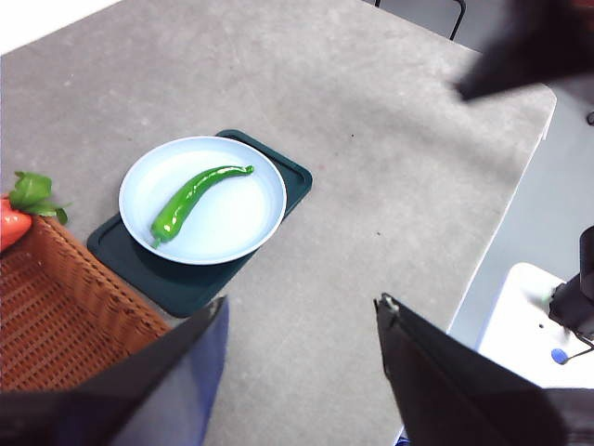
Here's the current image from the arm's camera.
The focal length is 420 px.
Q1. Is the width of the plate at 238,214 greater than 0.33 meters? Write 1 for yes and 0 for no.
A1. 0

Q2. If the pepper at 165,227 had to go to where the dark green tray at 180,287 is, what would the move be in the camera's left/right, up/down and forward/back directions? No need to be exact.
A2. right 0.02 meters, then down 0.07 meters, then back 0.02 meters

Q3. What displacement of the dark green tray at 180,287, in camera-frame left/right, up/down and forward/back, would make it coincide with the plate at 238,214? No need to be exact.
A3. right 0.05 meters, then up 0.08 meters, then forward 0.07 meters

